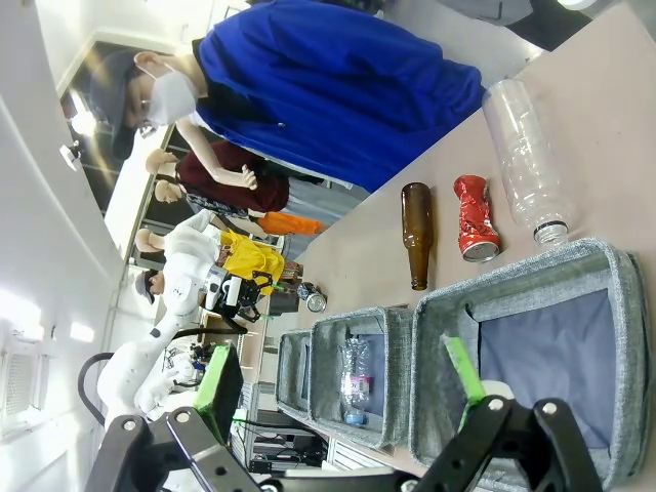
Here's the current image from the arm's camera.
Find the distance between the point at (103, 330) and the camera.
~164.1 in

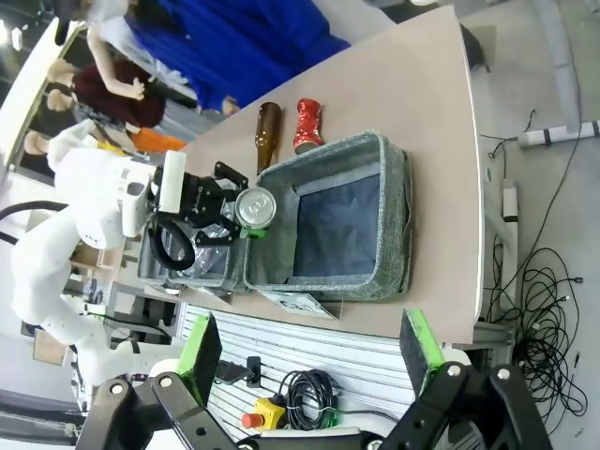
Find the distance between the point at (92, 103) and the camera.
~68.9 in

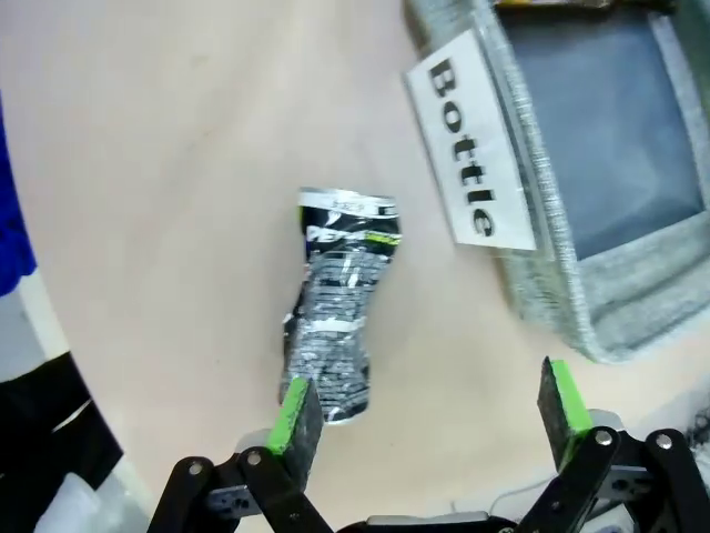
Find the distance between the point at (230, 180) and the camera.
~9.5 in

